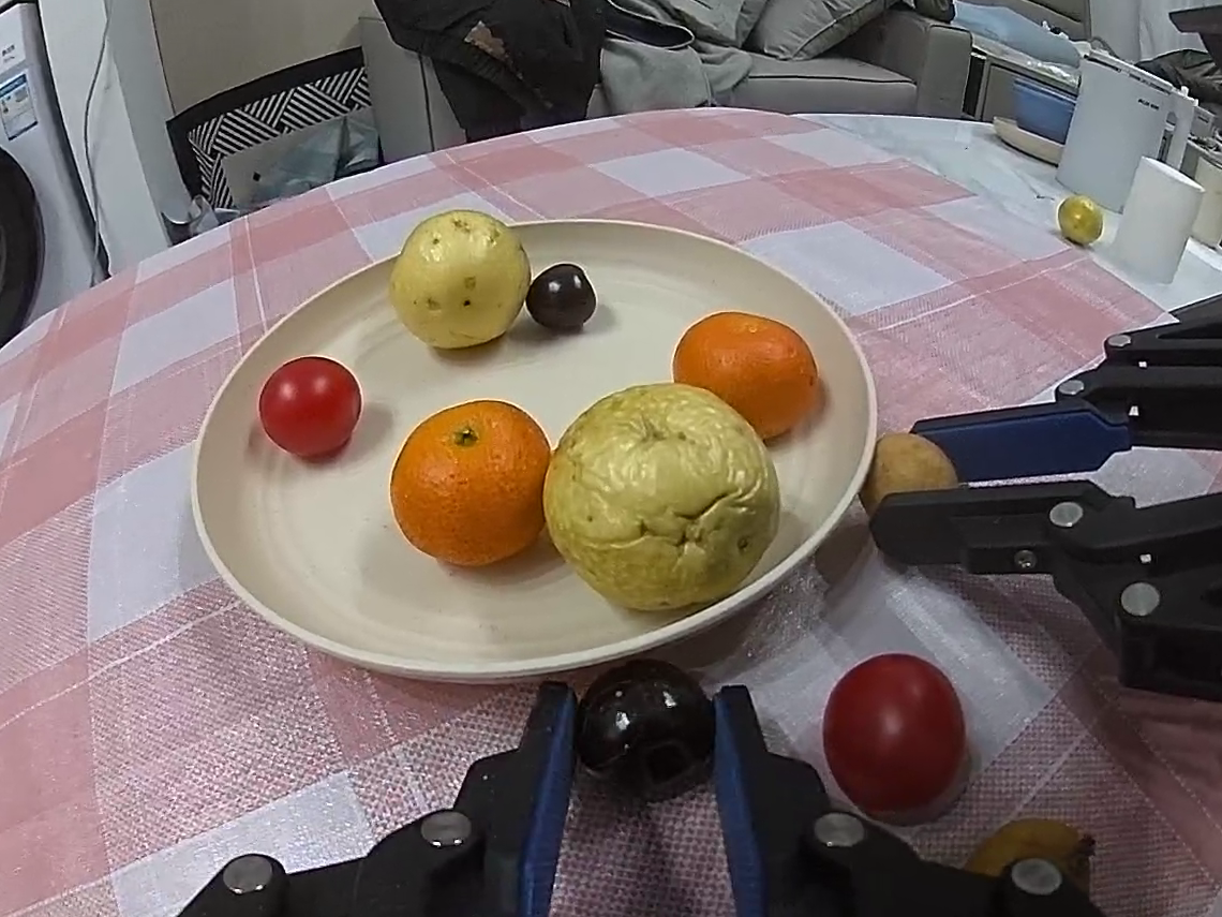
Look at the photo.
- If the photo were rotated 180 degrees, which side of the small yellow fruit at 1031,844 would the dark round fruit at 562,295 be on, left or right?
- right
- To carry something from the small yellow fruit at 1031,844 over to the dark round fruit at 562,295, which direction in the camera image does the arm travel, left or right?
- left
- Assuming the small tomato at 310,404 and the loose red tomato at 894,731 were identical in real size, which would cover fewer pixels, the loose red tomato at 894,731 or the small tomato at 310,404?
- the small tomato
- Spin the picture a full turn in its own plane. Which side of the small tomato at 310,404 is the loose red tomato at 894,731 on then, right or left?
- right
- To slide the cream plate at 276,547 to the horizontal centre of the photo, which way should it move, left or right?
- right
- First claim: the loose red tomato at 894,731 is not nearer the camera than the dark round fruit at 562,295. Second claim: the dark round fruit at 562,295 is not nearer the camera than the loose red tomato at 894,731. Which is accurate, the second claim or the first claim?
- the second claim
